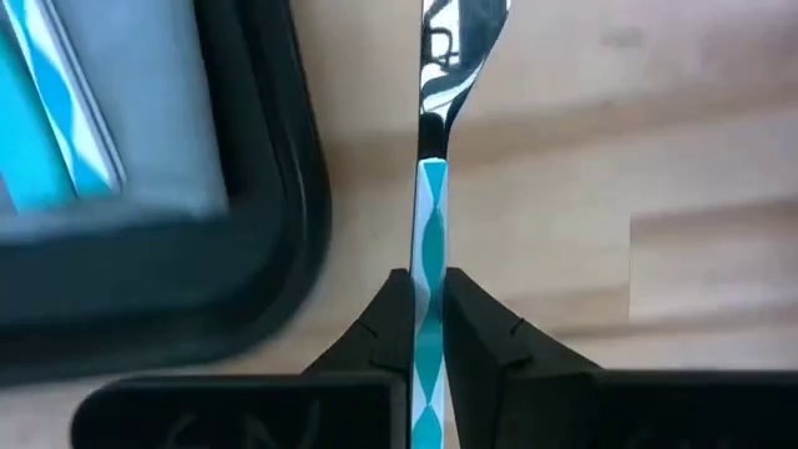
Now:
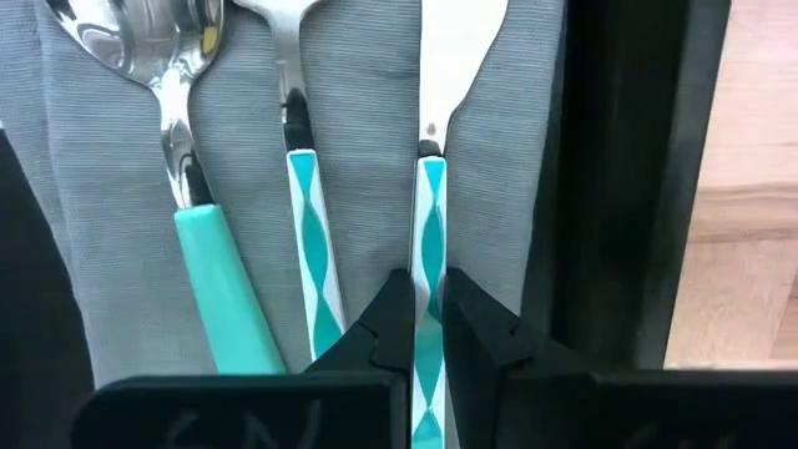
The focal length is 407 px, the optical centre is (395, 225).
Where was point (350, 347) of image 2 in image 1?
on the gripper
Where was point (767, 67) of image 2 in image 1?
out of view
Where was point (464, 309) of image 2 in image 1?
on the gripper
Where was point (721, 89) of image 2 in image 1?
out of view
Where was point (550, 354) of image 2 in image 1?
on the gripper
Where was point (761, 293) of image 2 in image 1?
out of view
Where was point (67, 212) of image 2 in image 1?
out of view
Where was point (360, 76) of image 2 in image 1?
out of view
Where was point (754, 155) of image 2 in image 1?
out of view
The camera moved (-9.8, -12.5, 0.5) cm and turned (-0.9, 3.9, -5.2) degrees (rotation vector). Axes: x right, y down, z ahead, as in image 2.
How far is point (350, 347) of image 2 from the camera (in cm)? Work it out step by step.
Same point in image 1: it moves with the camera, so can't triangulate
Depth by eye ≈ 6.6 cm
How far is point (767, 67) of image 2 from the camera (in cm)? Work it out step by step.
Same point in image 1: out of view, so can't triangulate
Depth by eye ≈ 9.5 cm
